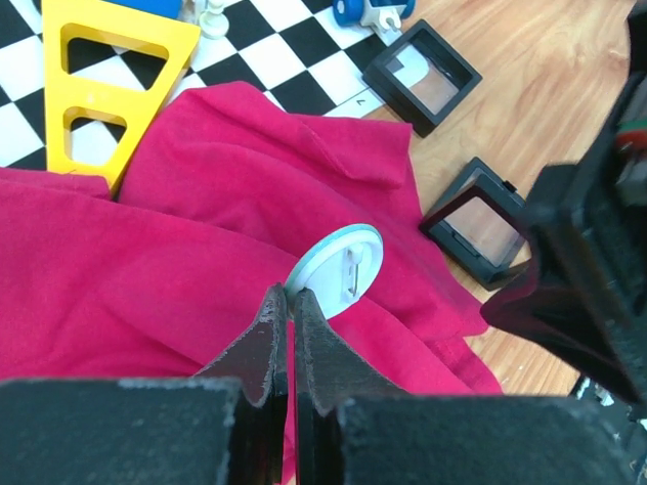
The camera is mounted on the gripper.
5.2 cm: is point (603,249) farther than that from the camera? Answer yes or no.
yes
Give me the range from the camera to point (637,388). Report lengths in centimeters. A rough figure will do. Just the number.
15
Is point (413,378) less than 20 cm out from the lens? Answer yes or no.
no
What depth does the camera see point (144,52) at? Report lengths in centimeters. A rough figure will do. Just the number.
28
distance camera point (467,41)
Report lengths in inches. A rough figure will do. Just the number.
15
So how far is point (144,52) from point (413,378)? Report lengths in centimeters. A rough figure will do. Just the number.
27
